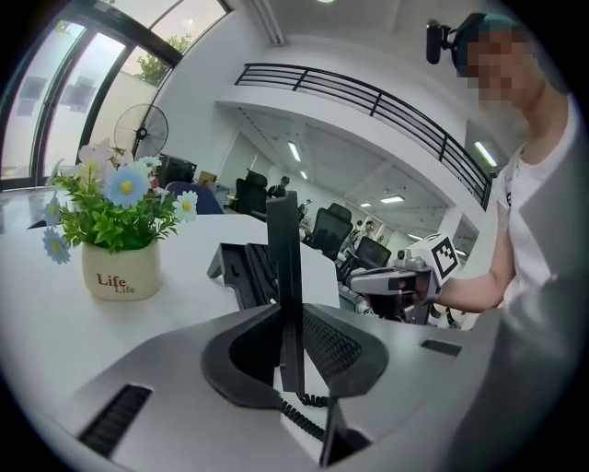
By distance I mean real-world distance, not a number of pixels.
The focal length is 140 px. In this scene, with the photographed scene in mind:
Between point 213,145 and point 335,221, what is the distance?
3.561 meters

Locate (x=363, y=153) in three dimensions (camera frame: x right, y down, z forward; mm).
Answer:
(1550, -1767, 2512)

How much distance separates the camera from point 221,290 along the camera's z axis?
0.235 meters

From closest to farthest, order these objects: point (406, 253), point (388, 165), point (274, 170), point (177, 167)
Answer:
point (406, 253) < point (177, 167) < point (388, 165) < point (274, 170)

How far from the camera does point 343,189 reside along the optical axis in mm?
4749

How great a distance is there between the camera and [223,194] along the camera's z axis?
11.268 ft

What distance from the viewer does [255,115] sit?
2.966m

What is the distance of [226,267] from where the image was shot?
0.633 feet

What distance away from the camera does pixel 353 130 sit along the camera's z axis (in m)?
1.799

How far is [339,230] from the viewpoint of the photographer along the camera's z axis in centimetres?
171.8

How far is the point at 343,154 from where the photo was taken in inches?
118.88

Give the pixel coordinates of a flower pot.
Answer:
(116, 270)

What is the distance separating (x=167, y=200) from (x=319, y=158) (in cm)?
462.2

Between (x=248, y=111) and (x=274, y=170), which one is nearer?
(x=248, y=111)

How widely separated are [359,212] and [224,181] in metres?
4.842

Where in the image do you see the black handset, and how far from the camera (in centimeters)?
[283, 263], 9.5 centimeters

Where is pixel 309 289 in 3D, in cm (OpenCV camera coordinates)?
(5.4, 15.4, 39.0)

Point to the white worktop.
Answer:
(51,336)

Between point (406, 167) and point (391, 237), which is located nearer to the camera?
point (406, 167)
